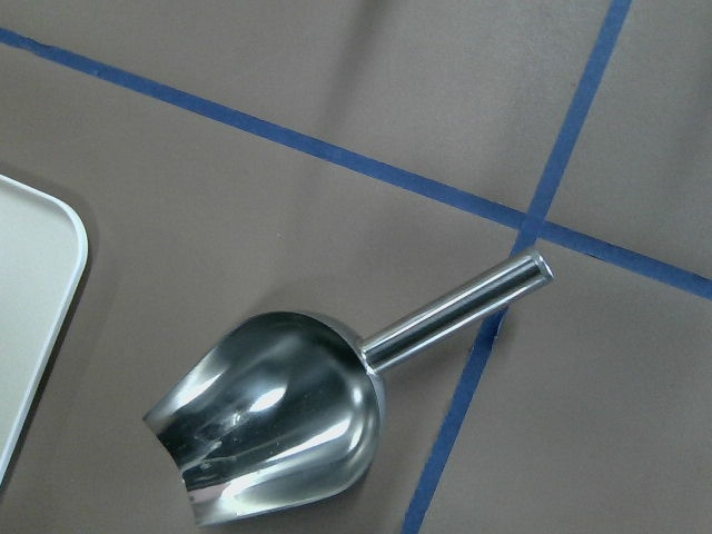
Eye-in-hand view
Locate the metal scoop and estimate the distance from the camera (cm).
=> (x=278, y=422), 28 centimeters
